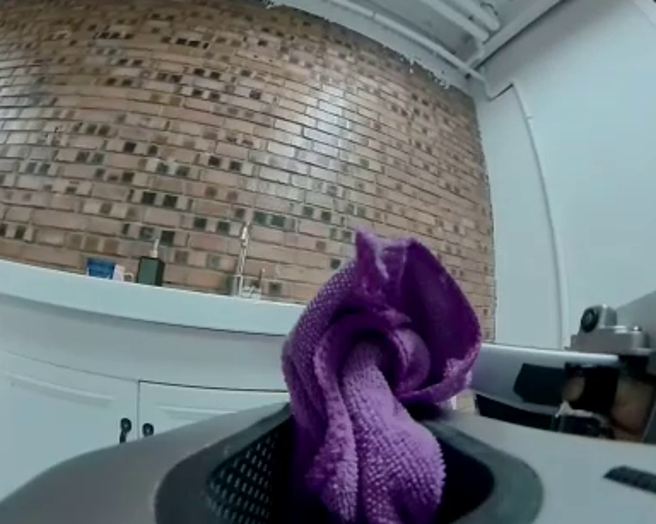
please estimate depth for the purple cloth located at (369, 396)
I'd say 7.4cm.
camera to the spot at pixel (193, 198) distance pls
83.9cm.
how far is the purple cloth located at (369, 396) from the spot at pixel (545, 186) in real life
161.2cm or so.
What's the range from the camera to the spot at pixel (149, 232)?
Roughly 76.6cm from the viewpoint.
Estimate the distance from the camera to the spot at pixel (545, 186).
Depth: 110.6cm.
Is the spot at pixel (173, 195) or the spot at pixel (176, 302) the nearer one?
That's the spot at pixel (176, 302).
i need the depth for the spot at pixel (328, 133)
Close to 109.5cm.
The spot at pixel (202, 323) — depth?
Around 33.5cm.
